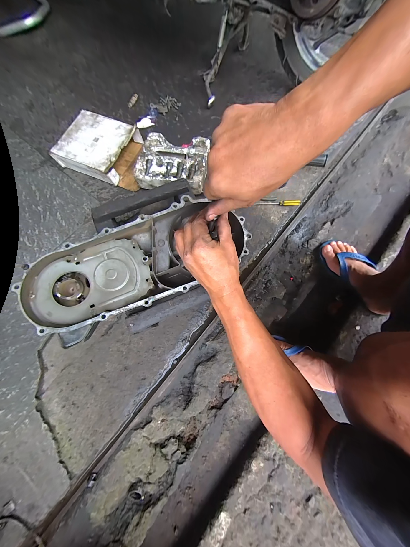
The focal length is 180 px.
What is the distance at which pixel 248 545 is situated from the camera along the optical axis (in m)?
0.398

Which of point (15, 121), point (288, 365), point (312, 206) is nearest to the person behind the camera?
point (288, 365)

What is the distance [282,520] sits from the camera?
41.4 cm

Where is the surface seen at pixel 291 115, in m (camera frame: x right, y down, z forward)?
(0.076, -0.139, 0.154)

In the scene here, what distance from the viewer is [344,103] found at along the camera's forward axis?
0.143m

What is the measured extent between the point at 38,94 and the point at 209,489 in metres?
1.505

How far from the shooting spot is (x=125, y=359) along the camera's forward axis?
0.473 m

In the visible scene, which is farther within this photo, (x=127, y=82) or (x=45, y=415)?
(x=127, y=82)

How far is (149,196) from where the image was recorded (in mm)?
423

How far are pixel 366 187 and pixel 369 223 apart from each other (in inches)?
5.02

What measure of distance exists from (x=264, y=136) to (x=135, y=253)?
0.876 feet

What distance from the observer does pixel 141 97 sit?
0.708m

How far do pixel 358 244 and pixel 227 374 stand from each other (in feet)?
2.056

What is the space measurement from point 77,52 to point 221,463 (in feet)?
5.493

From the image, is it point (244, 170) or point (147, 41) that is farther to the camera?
point (147, 41)

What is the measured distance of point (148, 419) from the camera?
17.86 inches

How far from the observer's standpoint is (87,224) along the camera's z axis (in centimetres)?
56.4

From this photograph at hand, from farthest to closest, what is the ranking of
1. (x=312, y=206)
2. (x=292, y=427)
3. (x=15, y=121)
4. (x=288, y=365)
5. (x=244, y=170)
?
(x=15, y=121) > (x=312, y=206) > (x=288, y=365) > (x=292, y=427) > (x=244, y=170)

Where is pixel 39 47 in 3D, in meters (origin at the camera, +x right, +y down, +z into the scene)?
(-0.763, -1.041, 0.805)

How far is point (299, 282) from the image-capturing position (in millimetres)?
562

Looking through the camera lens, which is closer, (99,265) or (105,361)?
(99,265)

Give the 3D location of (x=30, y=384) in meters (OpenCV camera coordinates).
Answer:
(-0.447, 0.285, 0.448)

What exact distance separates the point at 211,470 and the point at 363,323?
593mm
